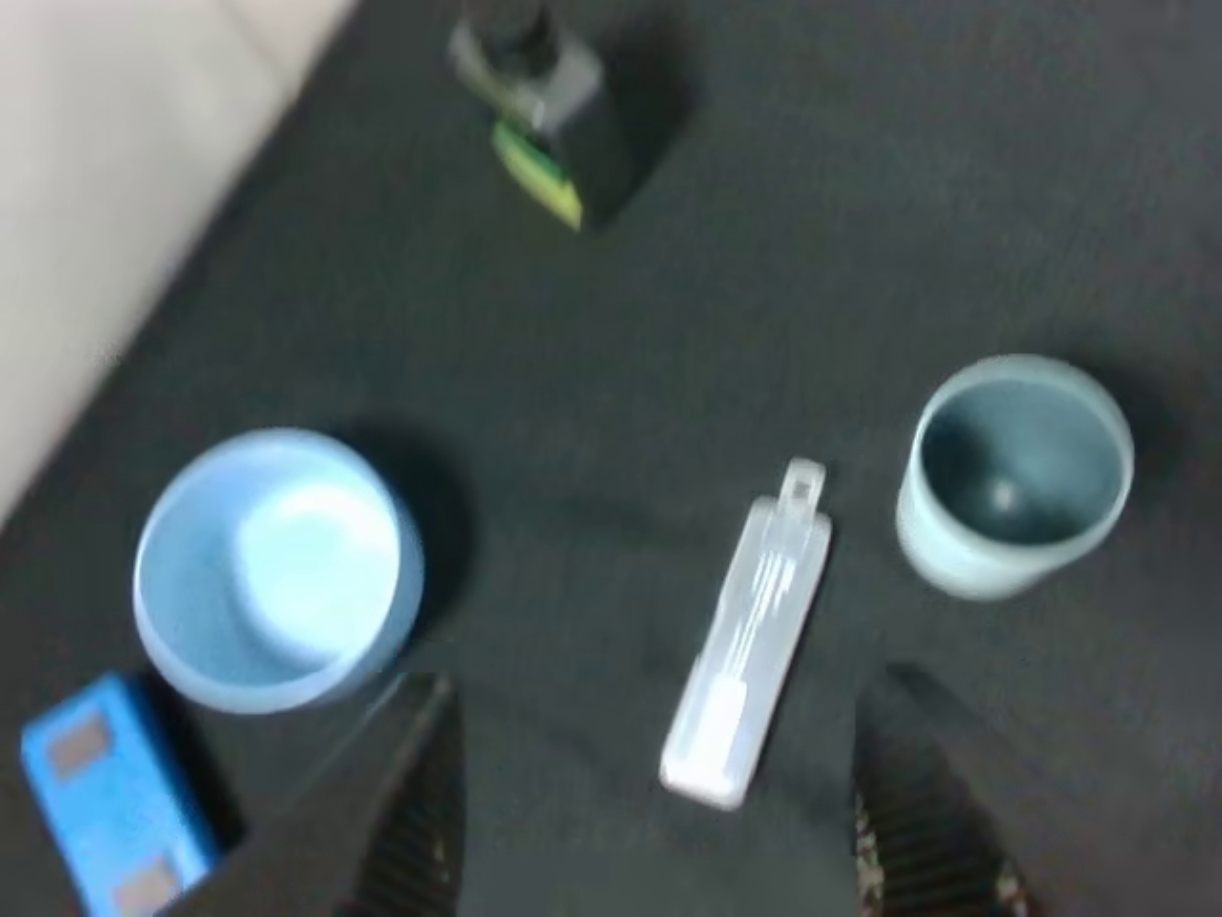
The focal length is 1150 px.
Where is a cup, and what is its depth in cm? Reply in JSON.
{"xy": [277, 577], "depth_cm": 51.7}
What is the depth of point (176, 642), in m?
0.48
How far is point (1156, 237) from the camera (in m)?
0.51
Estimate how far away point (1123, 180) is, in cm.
51.6
